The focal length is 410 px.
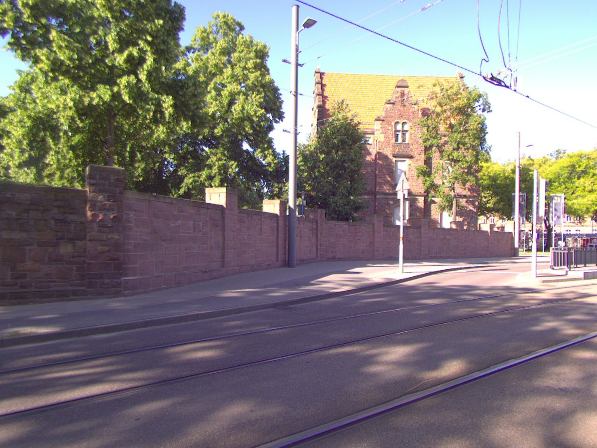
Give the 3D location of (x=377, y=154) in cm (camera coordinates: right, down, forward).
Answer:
(839, -707, 4364)

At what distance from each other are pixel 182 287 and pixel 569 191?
173ft

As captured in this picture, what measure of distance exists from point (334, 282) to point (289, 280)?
1.33m

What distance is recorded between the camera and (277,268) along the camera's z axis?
596 inches

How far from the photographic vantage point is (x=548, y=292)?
11692mm

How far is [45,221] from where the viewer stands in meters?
8.34

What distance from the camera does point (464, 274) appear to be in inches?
649

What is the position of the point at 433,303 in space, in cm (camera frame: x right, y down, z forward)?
(314, 178, 948)

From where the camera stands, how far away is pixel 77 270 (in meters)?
8.72

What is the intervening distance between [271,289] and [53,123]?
10.9 m

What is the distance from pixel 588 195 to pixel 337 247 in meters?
38.8

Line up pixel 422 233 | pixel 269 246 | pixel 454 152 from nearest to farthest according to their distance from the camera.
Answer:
pixel 269 246 → pixel 422 233 → pixel 454 152

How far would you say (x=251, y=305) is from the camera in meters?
8.64

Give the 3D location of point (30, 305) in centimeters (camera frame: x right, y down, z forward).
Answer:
(-514, 150, 776)

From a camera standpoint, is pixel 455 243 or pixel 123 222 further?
pixel 455 243

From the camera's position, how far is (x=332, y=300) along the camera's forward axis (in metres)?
9.61

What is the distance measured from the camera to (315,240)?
21073 millimetres

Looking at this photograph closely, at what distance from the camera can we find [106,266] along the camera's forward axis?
8851 millimetres

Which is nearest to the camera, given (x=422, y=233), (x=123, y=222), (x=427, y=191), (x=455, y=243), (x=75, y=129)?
(x=123, y=222)

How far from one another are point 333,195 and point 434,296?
15275 mm

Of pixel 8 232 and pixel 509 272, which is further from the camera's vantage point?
pixel 509 272

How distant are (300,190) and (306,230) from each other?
18.7 ft

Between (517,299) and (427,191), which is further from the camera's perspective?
(427,191)
